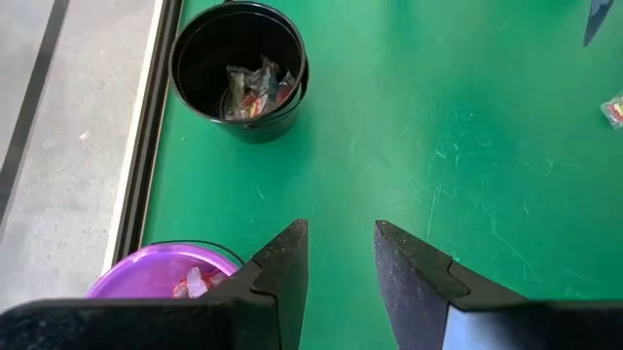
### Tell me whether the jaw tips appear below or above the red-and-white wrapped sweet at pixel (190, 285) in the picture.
In the picture, the jaw tips are above the red-and-white wrapped sweet at pixel (190, 285).

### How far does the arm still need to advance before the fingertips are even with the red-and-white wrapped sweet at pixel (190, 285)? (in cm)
17.8 cm from the fingertips.

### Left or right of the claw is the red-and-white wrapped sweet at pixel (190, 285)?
Left, no doubt.

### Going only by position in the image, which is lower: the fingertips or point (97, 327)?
In the image, point (97, 327) appears lower than the fingertips.

